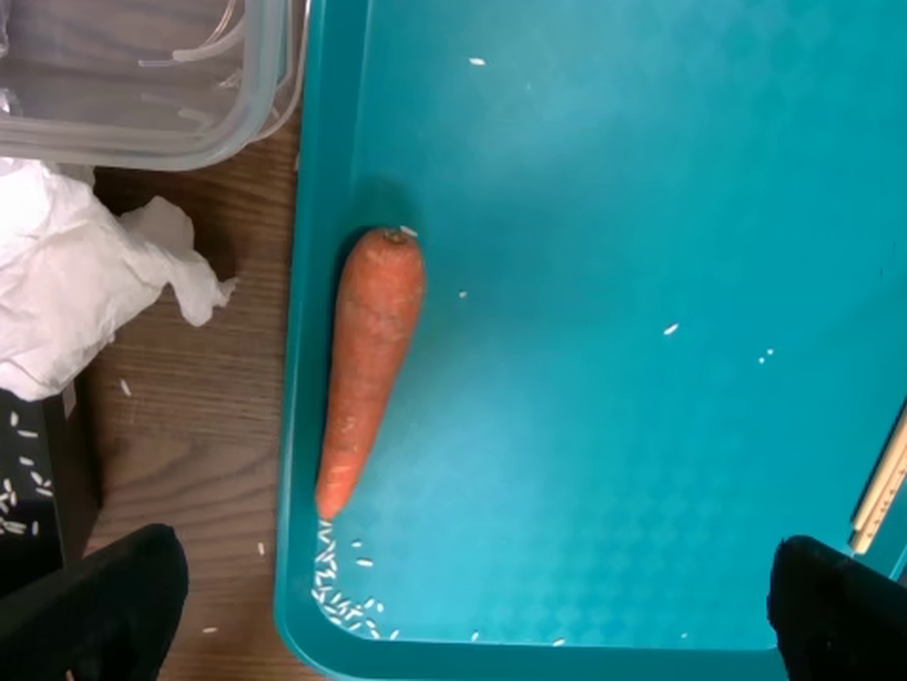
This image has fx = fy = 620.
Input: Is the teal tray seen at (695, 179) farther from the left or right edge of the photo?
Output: left
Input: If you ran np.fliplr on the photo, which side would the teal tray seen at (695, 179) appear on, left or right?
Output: left
